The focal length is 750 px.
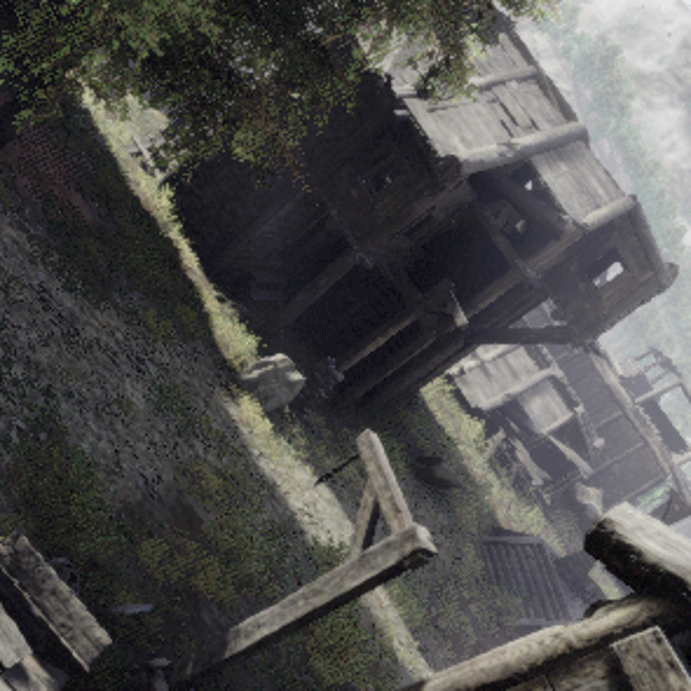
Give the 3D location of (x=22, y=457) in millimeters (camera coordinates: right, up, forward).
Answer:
(-4060, -1410, 8902)

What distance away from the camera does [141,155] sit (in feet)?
75.0

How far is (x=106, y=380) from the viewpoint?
42.1ft

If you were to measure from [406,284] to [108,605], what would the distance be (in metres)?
14.6

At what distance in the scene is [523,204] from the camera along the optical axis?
2089 centimetres

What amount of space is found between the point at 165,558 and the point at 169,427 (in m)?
3.27

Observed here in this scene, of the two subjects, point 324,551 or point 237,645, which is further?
point 324,551

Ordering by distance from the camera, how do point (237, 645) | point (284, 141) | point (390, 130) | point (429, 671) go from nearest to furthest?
point (237, 645)
point (284, 141)
point (429, 671)
point (390, 130)

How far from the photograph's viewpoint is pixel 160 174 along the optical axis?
907 inches

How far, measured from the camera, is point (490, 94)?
2142 centimetres

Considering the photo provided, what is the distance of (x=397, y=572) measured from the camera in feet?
23.9

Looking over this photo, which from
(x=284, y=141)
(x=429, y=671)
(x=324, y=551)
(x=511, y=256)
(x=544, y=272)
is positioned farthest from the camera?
(x=544, y=272)

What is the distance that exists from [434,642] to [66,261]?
42.2 feet

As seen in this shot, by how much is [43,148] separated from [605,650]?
15.6 meters

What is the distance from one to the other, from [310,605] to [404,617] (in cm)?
1147

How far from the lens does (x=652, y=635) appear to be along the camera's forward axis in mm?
6147

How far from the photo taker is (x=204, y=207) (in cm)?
2093

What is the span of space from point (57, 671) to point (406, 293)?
1637 centimetres

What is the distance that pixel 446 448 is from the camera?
30.3 metres

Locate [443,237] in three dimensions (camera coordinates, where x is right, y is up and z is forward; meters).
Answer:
(2.77, 3.01, 23.29)

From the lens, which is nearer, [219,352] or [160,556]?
[160,556]

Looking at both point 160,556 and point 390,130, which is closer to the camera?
point 160,556

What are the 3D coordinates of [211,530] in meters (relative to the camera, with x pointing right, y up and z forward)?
(-2.30, -3.18, 12.32)
